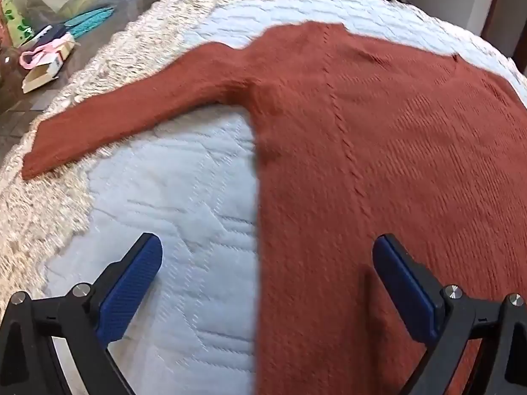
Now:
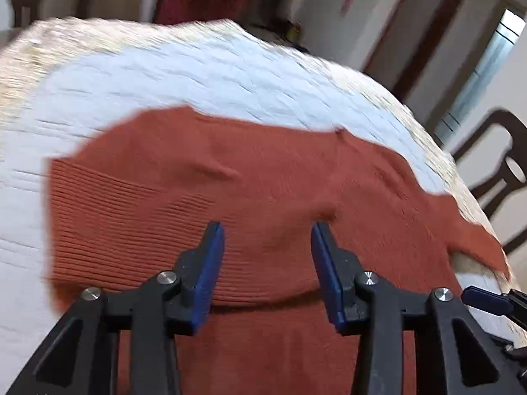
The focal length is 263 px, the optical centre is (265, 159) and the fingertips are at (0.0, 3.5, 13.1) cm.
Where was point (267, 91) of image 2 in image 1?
[394, 27]
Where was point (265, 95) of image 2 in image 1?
[393, 29]
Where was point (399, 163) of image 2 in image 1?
[504, 84]
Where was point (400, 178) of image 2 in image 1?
[507, 95]
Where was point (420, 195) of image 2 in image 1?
[523, 110]
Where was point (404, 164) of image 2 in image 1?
[509, 86]
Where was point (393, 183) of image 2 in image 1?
[500, 95]
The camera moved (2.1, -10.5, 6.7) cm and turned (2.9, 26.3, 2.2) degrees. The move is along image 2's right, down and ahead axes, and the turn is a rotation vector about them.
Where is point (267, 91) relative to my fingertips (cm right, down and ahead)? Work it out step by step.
In image 1: (394, 27)
Lens distortion: too large to triangulate
Estimated depth ≈ 34.5 cm
Right of the camera ≈ 0.4 cm
Down from the camera ≈ -9.1 cm
Offset = (right, down, depth) - fingertips = (0.4, -9.1, 34.5) - (0.0, 3.5, 13.1) = (0.4, -12.6, 21.4) cm
Is that point where the fingertips would close? no
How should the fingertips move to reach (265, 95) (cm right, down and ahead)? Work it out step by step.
In image 1: (393, 29)
Lens distortion: too large to triangulate
Estimated depth ≈ 33.6 cm
Right of the camera ≈ 0.1 cm
Down from the camera ≈ -8.4 cm
Offset = (right, down, depth) - fingertips = (0.1, -8.4, 33.6) - (0.0, 3.5, 13.1) = (0.1, -11.9, 20.5) cm
Is that point where the fingertips would close? no
